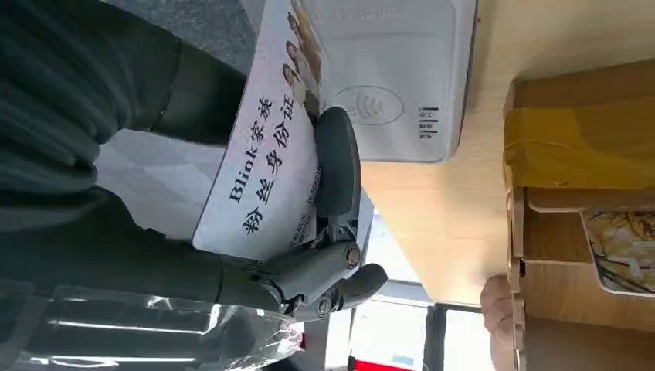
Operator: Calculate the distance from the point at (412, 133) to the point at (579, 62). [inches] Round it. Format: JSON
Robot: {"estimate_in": 3}
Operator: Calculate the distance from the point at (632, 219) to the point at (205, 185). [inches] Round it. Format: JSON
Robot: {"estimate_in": 83}
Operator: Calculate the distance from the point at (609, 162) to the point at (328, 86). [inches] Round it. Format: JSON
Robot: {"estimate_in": 5}
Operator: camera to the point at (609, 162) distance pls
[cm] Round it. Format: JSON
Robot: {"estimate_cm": 13}
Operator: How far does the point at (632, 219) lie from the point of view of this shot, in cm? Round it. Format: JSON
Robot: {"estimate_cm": 12}
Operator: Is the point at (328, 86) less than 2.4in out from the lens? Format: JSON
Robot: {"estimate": false}
